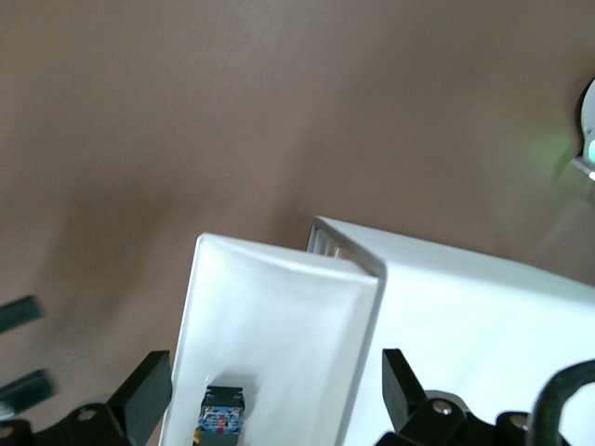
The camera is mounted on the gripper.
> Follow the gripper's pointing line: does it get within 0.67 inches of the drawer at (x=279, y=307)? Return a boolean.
false
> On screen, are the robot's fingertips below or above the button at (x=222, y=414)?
above
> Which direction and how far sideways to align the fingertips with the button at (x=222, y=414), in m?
0.052 metres to the left
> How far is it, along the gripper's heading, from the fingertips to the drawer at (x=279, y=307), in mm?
about 148 millimetres
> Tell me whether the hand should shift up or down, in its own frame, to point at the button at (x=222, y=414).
down
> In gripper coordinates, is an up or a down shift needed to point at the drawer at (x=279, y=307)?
down
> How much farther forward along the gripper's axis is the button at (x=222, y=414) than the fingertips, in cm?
about 11.9 centimetres
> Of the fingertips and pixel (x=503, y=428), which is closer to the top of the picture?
the fingertips
